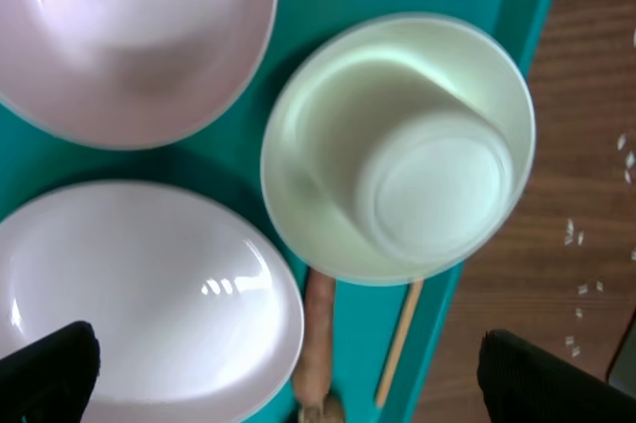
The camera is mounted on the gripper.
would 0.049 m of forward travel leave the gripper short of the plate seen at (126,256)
Yep
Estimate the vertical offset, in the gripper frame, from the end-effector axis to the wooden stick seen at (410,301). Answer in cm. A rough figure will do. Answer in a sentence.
The TCP, moving up or down in gripper coordinates to center on the wooden stick seen at (410,301), needs to go 10 cm down.
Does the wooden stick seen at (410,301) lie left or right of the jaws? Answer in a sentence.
In the photo, the wooden stick seen at (410,301) is found to the right of the gripper.
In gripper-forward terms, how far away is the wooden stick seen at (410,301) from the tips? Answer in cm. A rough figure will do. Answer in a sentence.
To be level with the wooden stick seen at (410,301), the gripper must still advance 13 cm.
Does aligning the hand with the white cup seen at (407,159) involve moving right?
Yep
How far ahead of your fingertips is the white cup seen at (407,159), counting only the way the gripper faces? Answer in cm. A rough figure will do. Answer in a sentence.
To be level with the white cup seen at (407,159), the gripper must still advance 5 cm.
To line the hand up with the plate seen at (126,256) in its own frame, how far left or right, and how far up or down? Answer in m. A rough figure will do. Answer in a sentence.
In the gripper's frame, pointing the fingers straight at the plate seen at (126,256) calls for a shift of 0.09 m to the left and 0.06 m down.
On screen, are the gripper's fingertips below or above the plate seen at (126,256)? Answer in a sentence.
In the photo, the gripper's fingertips are below the plate seen at (126,256).
